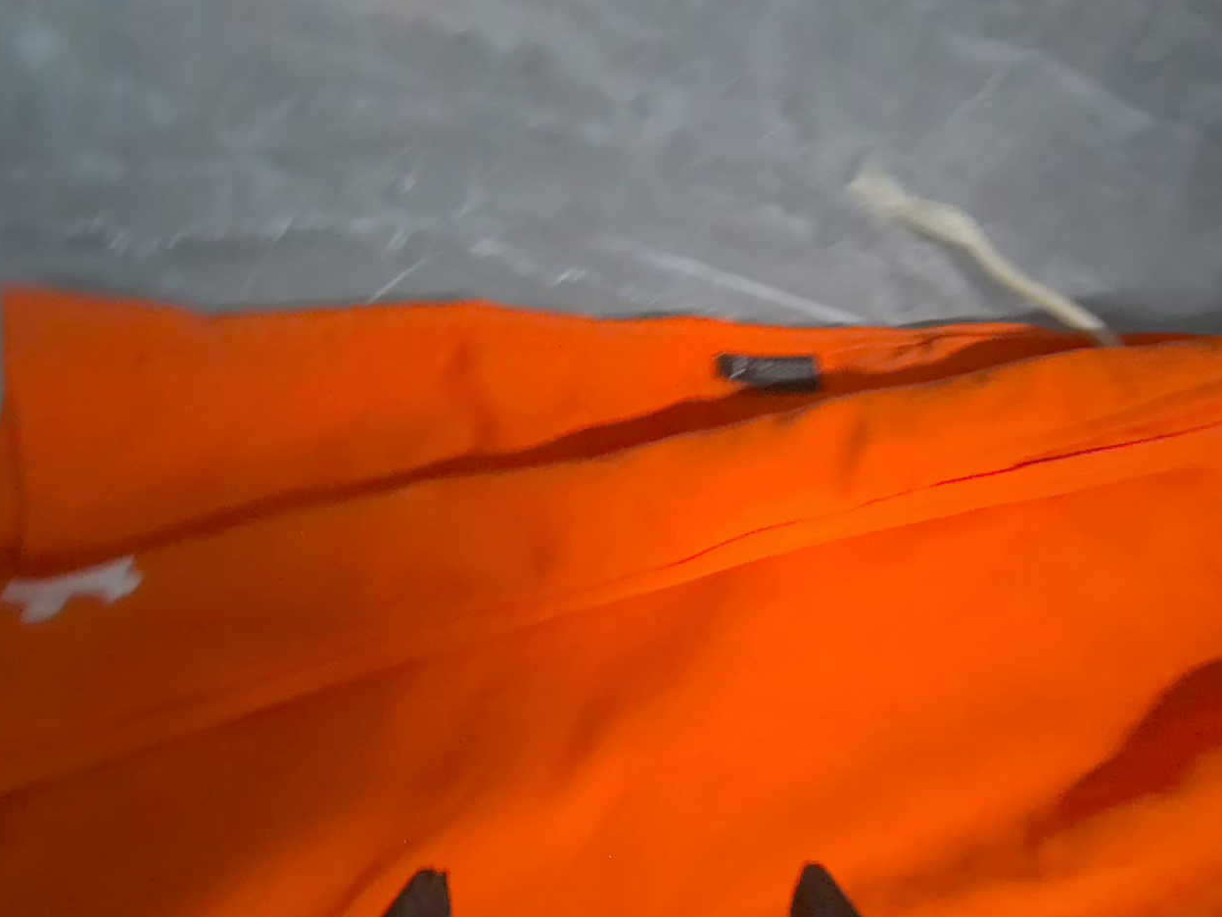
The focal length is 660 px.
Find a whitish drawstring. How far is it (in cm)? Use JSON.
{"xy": [974, 240], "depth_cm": 28.4}
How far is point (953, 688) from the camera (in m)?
0.210
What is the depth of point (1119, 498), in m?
0.245
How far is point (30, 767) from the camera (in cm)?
14.9
